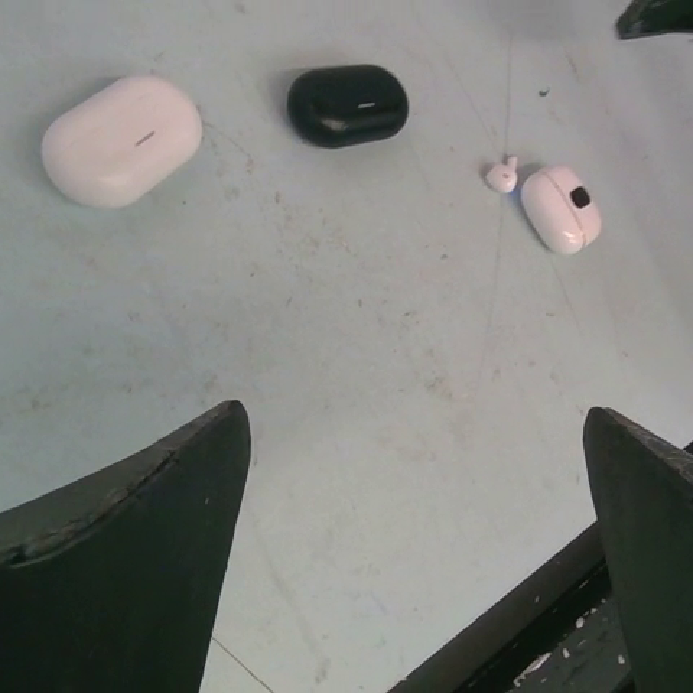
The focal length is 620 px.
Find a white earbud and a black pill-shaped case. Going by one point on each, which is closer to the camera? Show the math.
White earbud: pixel (501, 176), depth: about 36.6 cm
Black pill-shaped case: pixel (348, 107), depth: about 30.0 cm
Comparison: 30.0 < 36.6
Closer: black pill-shaped case
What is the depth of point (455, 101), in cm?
37.1
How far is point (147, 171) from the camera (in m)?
0.24
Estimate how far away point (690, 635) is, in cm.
8.8
